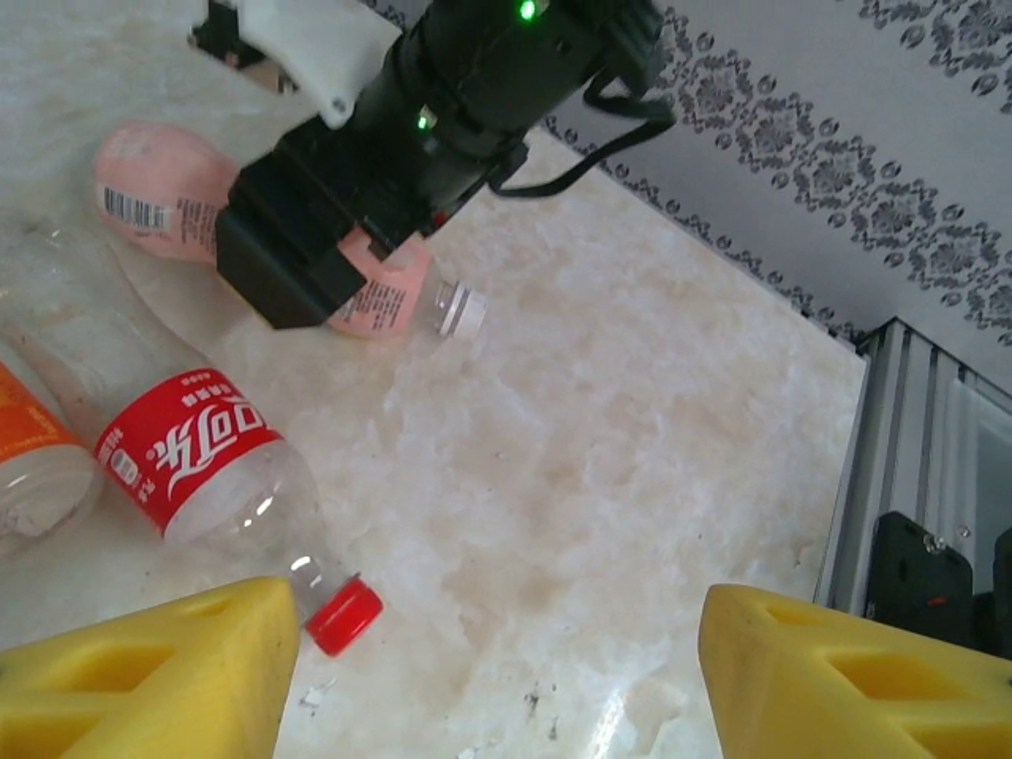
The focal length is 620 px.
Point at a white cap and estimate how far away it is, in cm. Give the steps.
Position in the image: (468, 307)
Edge pixels: (457, 337), (473, 291)
Size in the image = sqrt((473 - 457)^2 + (337 - 291)^2) = 49 px
Physical size ≈ 2.7 cm
Depth = focal length * physical size / size in the image = 620 * 2.7 / 49 = 34.2 cm
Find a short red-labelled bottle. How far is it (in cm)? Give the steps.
Position in the image: (226, 490)
Edge pixels: (116, 481), (227, 378)
Size in the image = sqrt((227 - 116)^2 + (481 - 378)^2) = 151 px
Physical size ≈ 5.9 cm
Depth = focal length * physical size / size in the image = 620 * 5.9 / 151 = 24.2 cm
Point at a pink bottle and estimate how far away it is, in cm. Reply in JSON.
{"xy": [163, 181], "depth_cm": 30.0}
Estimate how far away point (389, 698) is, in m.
0.276
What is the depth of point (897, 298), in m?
0.548
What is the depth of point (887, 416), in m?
0.490
